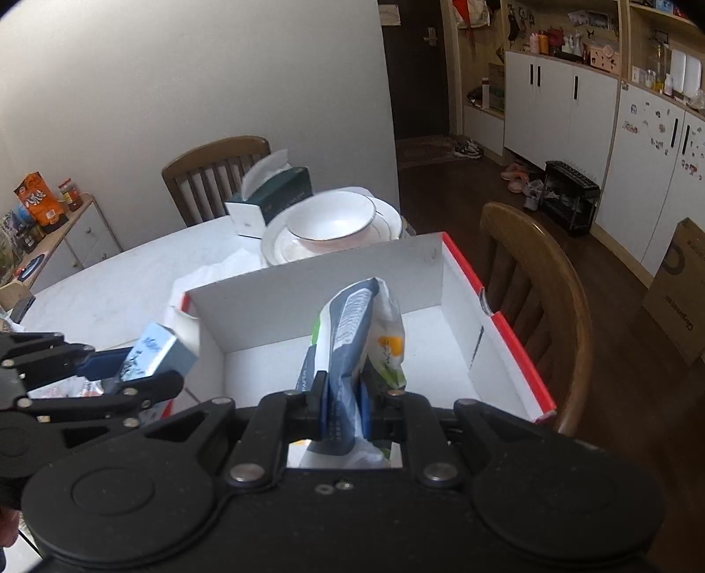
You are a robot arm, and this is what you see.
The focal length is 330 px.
Measured point to point, the open box near (317, 282) and the tissue pack near (353, 335) are 0.206m apart.
The surface at (171, 57) is farther from the camera than the open box near (317, 282) by 0.454m.
Of the surface at (189, 363) and the tissue pack near (353, 335), the one with the larger depth is the surface at (189, 363).
Measured from the camera, the surface at (419, 161) is 2.419m away.
The photo places the surface at (562, 189) at a depth of 1.626m.
Relative to the camera, the surface at (427, 117) sits at a depth of 2.653m.
A string stretched from the surface at (513, 98) to the surface at (171, 57) would measure 2.125m.
